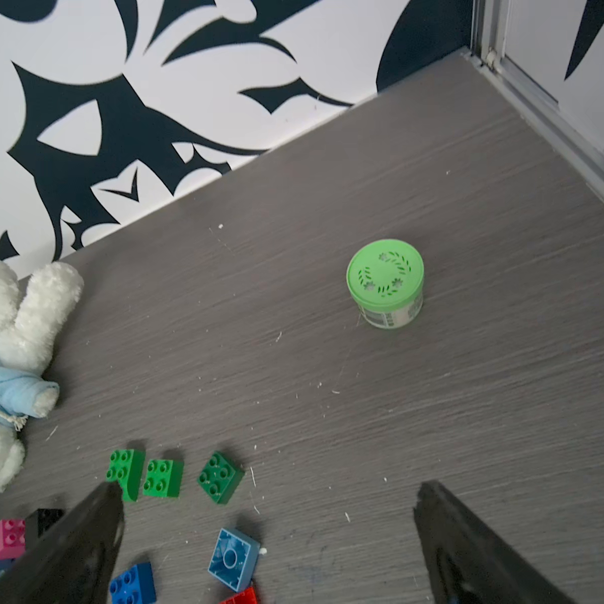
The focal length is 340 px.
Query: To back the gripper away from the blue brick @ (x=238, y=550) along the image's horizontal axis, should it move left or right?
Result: right
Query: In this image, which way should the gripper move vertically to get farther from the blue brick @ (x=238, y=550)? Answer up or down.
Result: up
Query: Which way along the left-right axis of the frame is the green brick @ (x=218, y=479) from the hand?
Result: left
